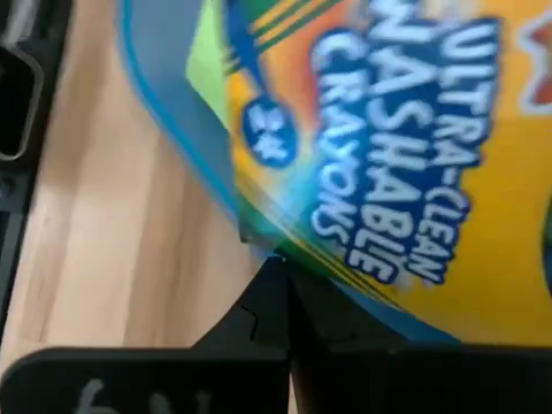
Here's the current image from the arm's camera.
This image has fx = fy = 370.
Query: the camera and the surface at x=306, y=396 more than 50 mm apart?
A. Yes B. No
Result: A
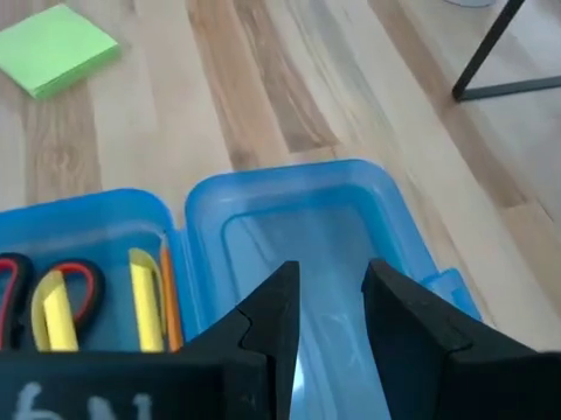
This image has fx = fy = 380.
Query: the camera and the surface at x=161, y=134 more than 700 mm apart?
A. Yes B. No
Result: B
